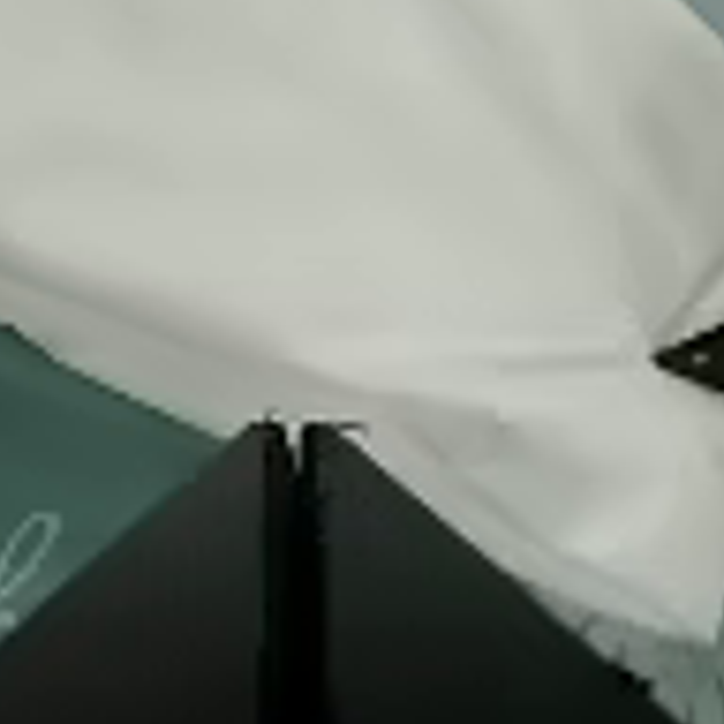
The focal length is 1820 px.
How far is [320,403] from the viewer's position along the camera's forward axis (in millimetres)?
427

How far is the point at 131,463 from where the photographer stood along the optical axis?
0.413m

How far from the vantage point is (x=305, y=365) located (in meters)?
0.421

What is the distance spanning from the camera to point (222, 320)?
0.408 metres

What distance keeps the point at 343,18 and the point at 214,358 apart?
94 millimetres

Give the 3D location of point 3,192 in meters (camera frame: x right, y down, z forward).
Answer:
(-0.076, -0.036, 0.380)

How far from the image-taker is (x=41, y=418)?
40.0 cm

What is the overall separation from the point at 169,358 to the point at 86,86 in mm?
64

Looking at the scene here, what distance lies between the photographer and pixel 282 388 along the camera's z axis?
1.385ft

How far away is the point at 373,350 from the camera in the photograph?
43.0cm

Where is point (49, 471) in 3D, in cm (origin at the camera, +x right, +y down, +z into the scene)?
(-6.9, 2.4, 39.9)

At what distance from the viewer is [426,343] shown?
0.439 meters

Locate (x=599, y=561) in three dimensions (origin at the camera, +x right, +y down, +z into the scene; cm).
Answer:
(6.1, 5.1, 47.0)

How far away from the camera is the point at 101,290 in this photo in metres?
0.393
